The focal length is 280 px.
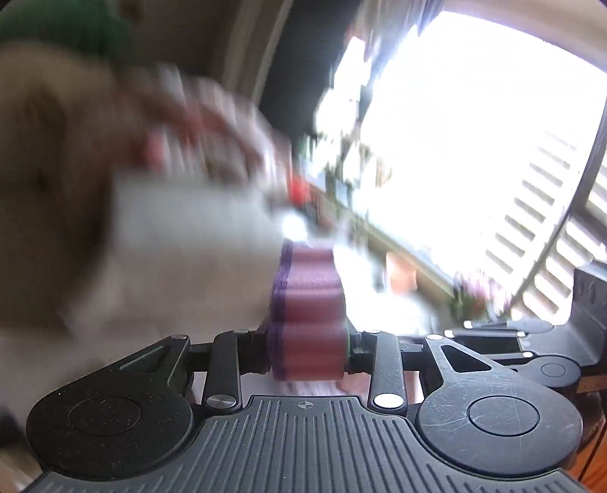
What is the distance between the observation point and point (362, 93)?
95.57 inches

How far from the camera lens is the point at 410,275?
1983 millimetres

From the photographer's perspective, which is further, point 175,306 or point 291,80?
point 291,80

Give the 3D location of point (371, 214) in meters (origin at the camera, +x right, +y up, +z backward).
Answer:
(0.577, 0.315, -2.427)

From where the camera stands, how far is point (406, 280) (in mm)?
1953

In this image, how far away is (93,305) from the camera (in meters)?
0.22

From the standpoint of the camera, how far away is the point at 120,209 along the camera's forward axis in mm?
253

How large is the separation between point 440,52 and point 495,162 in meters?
1.06

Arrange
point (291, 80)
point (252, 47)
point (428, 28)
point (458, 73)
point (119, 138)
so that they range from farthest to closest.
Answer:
point (458, 73)
point (428, 28)
point (291, 80)
point (252, 47)
point (119, 138)

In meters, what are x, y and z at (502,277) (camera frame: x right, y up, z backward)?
(1.571, -0.214, -1.862)

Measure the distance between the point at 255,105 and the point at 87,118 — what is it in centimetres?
43.4

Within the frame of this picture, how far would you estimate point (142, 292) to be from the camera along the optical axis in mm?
266

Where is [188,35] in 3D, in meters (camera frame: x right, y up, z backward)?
(-0.399, 0.736, -0.706)

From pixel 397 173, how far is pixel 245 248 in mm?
2377

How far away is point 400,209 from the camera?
247.0cm

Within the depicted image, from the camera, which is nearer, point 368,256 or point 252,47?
point 252,47

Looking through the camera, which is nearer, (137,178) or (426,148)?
(137,178)

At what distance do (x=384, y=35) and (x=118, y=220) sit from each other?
167.0cm

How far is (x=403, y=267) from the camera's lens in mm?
2059

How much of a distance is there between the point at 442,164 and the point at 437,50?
104.9cm

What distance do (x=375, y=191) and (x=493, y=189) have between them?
1.06 meters

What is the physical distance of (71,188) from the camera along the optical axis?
0.40 meters

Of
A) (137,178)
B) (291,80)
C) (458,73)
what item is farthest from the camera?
(458,73)
